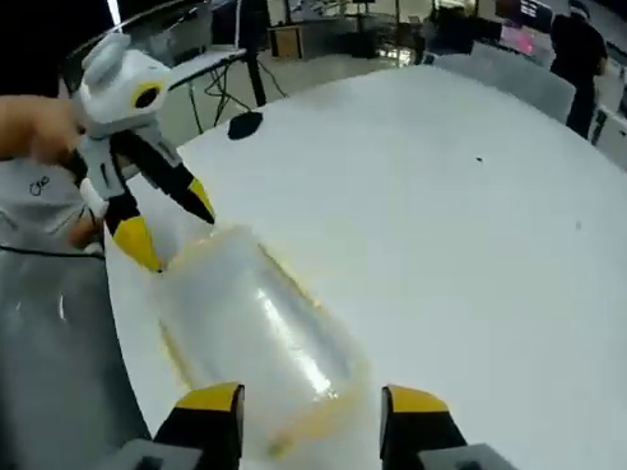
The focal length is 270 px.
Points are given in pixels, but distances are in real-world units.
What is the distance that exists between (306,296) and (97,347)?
275 millimetres

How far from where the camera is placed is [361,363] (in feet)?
0.689

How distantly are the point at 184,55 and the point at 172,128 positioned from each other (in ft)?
10.703

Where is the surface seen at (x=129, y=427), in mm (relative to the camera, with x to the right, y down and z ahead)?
(-196, 201, 178)

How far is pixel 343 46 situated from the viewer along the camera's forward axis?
3.819 metres

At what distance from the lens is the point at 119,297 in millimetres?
288

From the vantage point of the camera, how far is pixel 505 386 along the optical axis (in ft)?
0.549

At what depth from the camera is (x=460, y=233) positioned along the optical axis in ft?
0.947

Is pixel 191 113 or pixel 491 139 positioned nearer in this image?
pixel 491 139

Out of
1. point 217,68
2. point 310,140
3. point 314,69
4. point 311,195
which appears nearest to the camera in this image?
point 311,195

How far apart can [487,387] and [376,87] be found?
0.716 meters

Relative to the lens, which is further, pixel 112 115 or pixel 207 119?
pixel 207 119

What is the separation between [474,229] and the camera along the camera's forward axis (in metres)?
0.289

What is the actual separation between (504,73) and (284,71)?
3280mm

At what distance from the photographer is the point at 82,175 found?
0.507ft

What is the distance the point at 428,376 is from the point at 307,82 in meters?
3.208

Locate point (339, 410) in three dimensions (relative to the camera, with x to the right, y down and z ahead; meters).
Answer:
(0.022, 0.143, 0.185)

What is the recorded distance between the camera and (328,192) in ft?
1.181

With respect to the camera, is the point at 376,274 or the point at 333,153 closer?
the point at 376,274

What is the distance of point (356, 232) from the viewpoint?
30.8 centimetres

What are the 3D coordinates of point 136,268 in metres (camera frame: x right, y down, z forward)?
(-0.248, 0.043, 0.317)

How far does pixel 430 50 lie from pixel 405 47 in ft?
8.690

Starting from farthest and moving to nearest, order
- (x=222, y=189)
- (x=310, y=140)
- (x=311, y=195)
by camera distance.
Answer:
(x=310, y=140), (x=222, y=189), (x=311, y=195)
